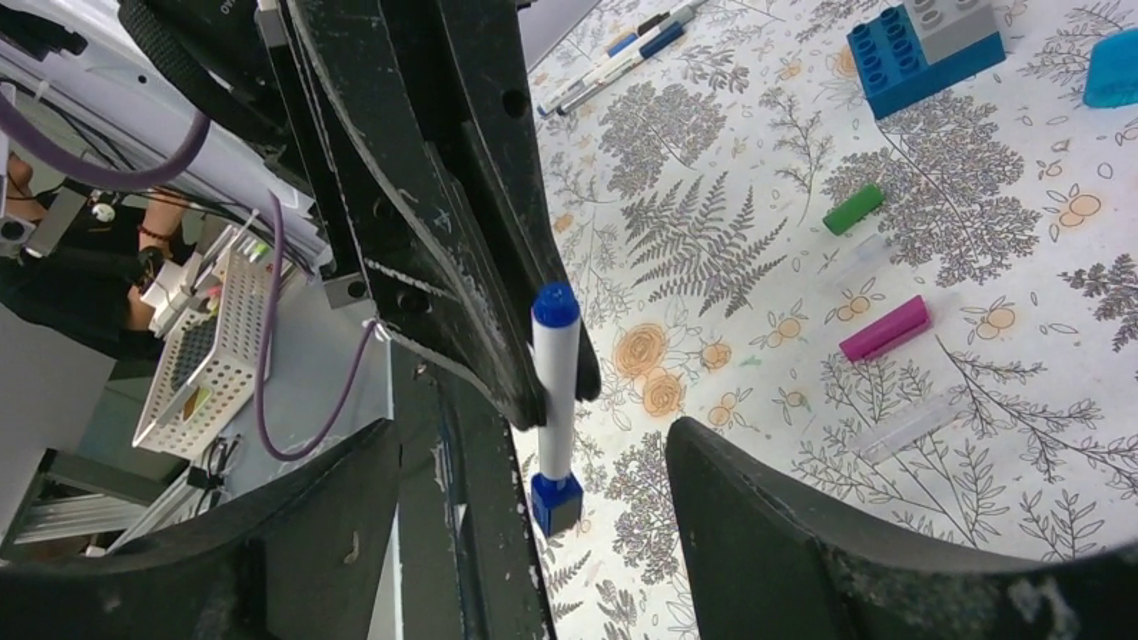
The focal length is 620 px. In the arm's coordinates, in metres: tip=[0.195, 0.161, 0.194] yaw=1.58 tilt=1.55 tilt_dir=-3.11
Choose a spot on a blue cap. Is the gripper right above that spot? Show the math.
Blue cap: at (554, 311)
Where the gripper would land: (533, 426)
Offset right in the picture ~ 0.027 m
Offset up in the picture ~ 0.005 m
Picture right, in the arm's axes = (cos(yaw), sin(yaw)) = (cos(1.58), sin(1.58)) = (-0.009, 1.000)
Picture up, in the arm's axes = (-sin(yaw), cos(yaw)) = (-1.000, -0.009)
Move = offset right * picture right + offset up * picture up = 0.027 * (-0.009, 1.000) + 0.005 * (-1.000, -0.009) = (-0.005, 0.027) m
Target = tip + move = (0.195, 0.161) + (-0.005, 0.027) = (0.190, 0.188) m
Length of the move = sqrt((-0.005)**2 + 0.027**2) = 0.027 m
Lined up (within 0.02 m)? 0.027 >= 0.02, so no
